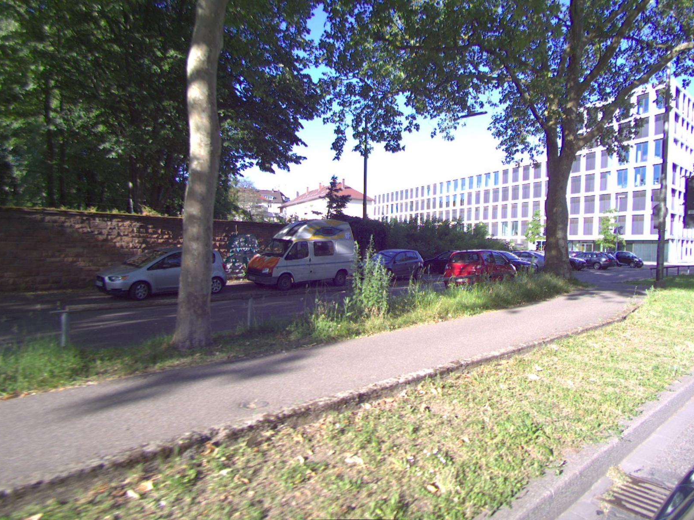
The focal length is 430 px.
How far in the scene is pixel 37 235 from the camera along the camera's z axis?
1360 cm

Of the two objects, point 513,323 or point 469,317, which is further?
point 469,317

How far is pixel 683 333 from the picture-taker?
663 cm

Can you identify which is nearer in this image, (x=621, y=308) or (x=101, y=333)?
(x=101, y=333)

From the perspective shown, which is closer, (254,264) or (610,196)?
(254,264)

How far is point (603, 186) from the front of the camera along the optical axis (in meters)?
67.0

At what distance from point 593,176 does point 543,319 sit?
72667 mm

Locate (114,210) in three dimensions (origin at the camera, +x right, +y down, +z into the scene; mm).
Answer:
(-8061, -1646, 15144)

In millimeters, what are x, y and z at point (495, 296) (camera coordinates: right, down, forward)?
(3398, 797, 9776)

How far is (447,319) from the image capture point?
7.80 meters

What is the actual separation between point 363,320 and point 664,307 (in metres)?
6.98

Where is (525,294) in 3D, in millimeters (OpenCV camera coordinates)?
(4472, 847, 10712)

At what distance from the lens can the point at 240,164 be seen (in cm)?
2303

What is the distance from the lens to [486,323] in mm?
7278

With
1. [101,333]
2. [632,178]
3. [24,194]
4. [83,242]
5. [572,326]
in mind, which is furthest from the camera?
[632,178]

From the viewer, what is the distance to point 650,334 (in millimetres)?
6681

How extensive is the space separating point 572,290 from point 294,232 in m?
9.80

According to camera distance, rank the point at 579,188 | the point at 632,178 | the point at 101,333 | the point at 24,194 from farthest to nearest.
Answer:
1. the point at 579,188
2. the point at 632,178
3. the point at 24,194
4. the point at 101,333

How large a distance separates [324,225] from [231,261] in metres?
4.28

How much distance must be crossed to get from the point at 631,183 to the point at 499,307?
221ft

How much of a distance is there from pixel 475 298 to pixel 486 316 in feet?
4.26

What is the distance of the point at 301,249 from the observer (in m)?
17.3

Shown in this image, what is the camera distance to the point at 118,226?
1507 centimetres
